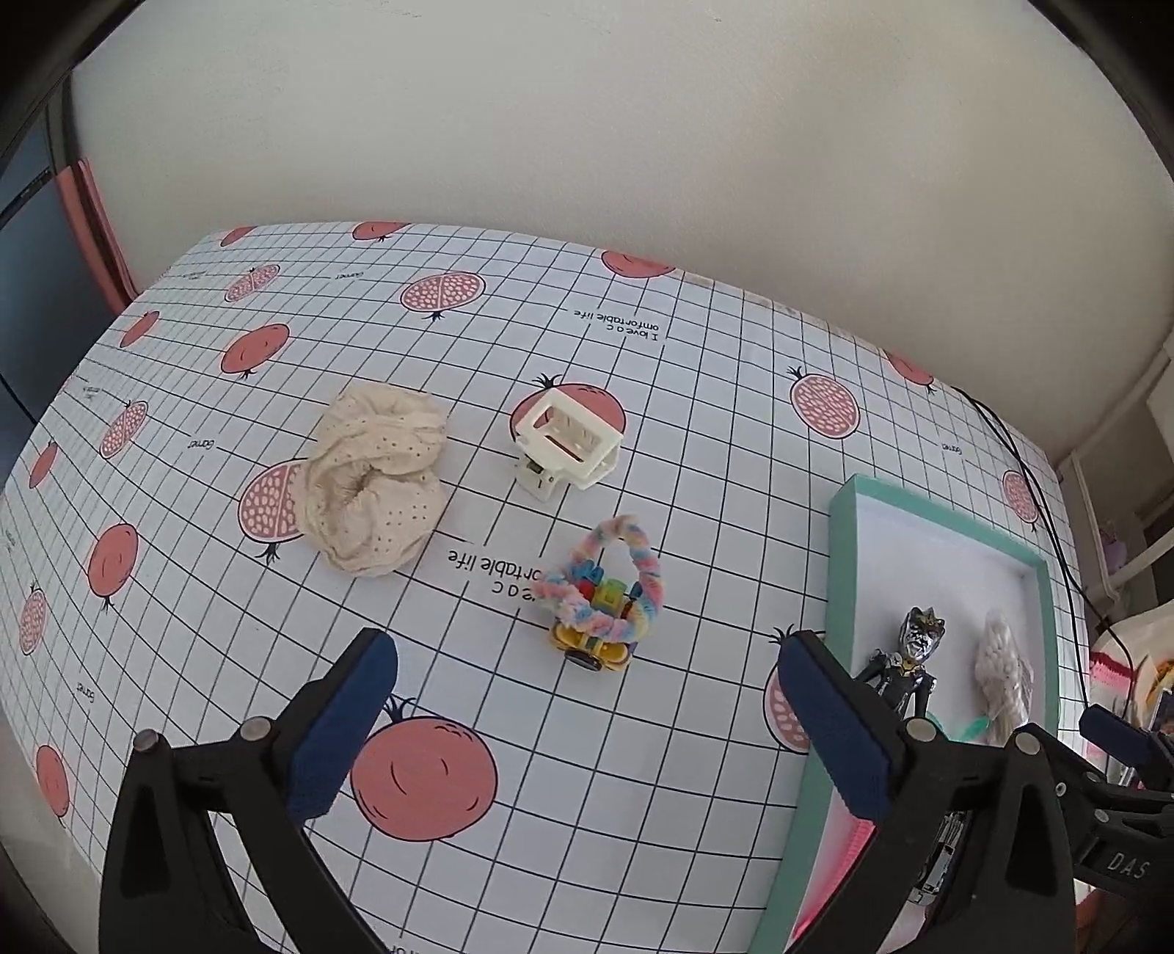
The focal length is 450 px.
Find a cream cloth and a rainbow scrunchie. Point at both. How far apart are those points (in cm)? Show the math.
Cream cloth: pixel (368, 494), depth ≈ 19.1 cm
Rainbow scrunchie: pixel (552, 591), depth ≈ 17.6 cm
Gap across the image ≈ 9.4 cm
Depth gap = 19.1 − 17.6 = 1.5 cm
Straight-line distance = √(gap across the image² + depth gap²) = √(9.4² + 1.5²) = 9.5 cm
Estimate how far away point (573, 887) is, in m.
0.139
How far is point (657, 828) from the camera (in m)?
0.156
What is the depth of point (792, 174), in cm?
28.0
